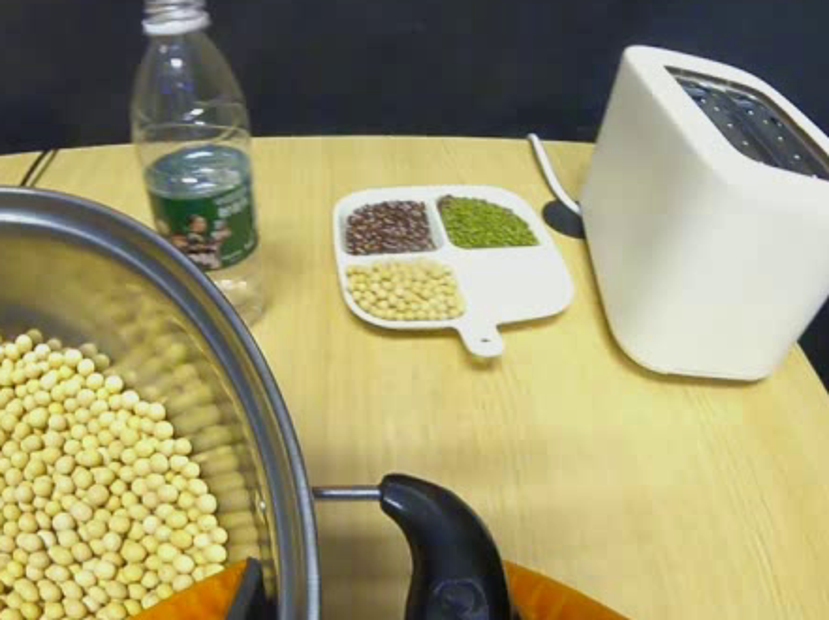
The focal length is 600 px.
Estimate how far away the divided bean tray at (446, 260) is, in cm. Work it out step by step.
Actual size: about 15.4 cm
Edges: (339, 278), (567, 267)
Size in pixels = sqrt((567 - 339)^2 + (278 - 267)^2) = 228 px
Depth = focal length * actual size / size in pixels = 600 * 15.4 / 228 = 40.5 cm
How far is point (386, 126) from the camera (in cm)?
61.8
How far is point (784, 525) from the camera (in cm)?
24.1
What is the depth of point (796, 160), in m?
0.263
